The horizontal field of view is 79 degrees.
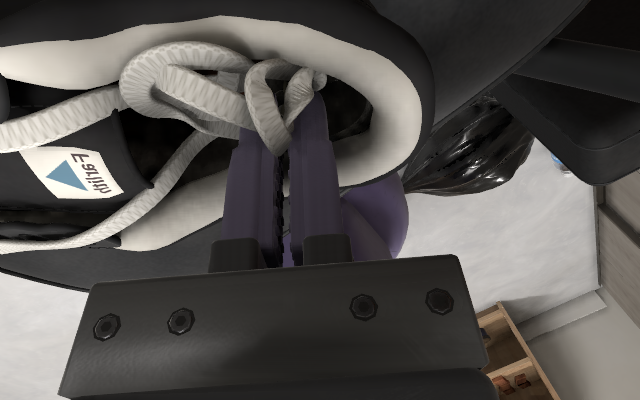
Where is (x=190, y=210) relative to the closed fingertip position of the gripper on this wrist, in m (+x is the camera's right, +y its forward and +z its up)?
(-0.031, 0.001, -0.032)

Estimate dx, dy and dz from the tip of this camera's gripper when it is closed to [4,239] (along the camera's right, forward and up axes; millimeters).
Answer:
(-93, 2, -42)

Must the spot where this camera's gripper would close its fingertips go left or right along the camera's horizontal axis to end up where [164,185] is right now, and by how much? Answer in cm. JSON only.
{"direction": "left", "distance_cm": 3.8}

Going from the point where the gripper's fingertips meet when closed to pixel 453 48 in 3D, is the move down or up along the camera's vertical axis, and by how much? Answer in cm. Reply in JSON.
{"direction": "up", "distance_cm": 5.1}

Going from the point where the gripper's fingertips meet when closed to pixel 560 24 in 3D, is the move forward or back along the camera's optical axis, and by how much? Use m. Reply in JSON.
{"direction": "forward", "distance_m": 0.096}

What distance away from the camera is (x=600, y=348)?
1.569 meters

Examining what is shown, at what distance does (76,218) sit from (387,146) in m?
0.114

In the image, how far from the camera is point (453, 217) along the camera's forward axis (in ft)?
3.582

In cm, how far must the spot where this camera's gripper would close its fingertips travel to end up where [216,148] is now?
4.6

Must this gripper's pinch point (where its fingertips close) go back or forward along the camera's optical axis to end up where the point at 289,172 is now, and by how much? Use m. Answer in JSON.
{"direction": "back", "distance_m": 0.024}

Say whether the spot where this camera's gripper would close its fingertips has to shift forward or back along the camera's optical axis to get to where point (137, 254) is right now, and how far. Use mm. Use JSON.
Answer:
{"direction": "forward", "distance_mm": 134}

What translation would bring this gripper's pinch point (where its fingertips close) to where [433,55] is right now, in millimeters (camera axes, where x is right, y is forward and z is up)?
(71, 79, 48)

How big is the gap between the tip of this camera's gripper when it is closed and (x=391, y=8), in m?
0.094

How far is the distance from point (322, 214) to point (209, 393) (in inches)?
1.73

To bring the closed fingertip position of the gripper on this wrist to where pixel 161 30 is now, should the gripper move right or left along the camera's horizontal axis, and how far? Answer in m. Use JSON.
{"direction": "left", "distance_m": 0.026}

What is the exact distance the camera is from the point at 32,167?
0.106 metres

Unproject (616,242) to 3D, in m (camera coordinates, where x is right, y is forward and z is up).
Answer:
(0.935, 1.229, -0.134)

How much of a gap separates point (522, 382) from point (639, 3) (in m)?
1.414

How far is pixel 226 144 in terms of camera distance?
161mm

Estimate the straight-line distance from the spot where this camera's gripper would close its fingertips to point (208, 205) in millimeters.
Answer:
40
